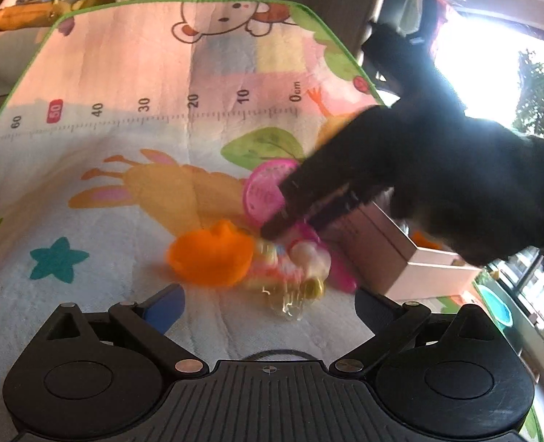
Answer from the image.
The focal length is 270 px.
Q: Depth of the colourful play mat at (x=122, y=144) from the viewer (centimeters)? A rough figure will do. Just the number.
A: 33
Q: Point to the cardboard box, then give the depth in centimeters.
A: (x=395, y=257), 24 cm
